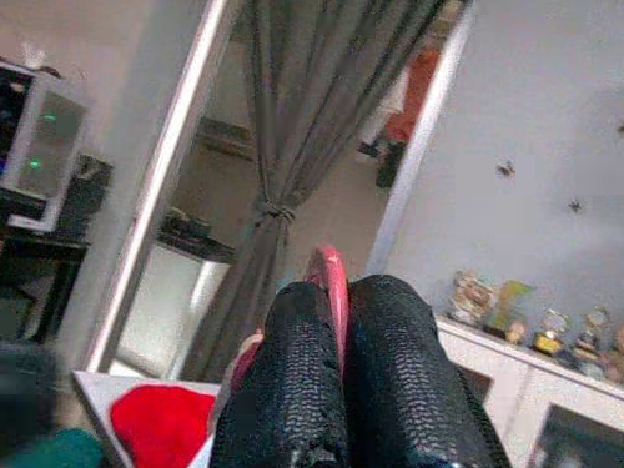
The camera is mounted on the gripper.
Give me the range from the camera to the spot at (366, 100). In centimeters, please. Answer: 157.0 cm.
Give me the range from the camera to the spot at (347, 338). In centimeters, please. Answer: 7.6 cm.
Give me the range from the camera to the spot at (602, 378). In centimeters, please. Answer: 111.2 cm.
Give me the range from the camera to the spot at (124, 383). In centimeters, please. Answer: 68.2 cm.
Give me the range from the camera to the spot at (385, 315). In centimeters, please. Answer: 7.5 cm.
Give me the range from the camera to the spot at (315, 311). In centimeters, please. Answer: 7.5 cm.
